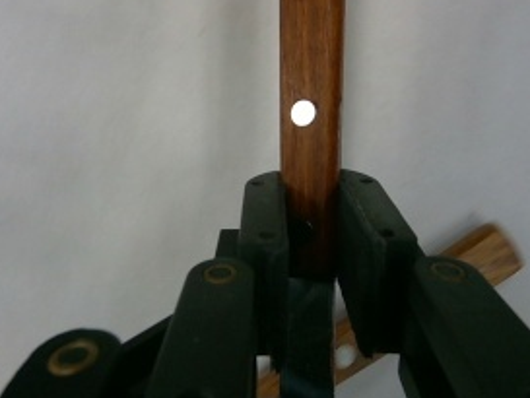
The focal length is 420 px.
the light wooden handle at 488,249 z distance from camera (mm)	124
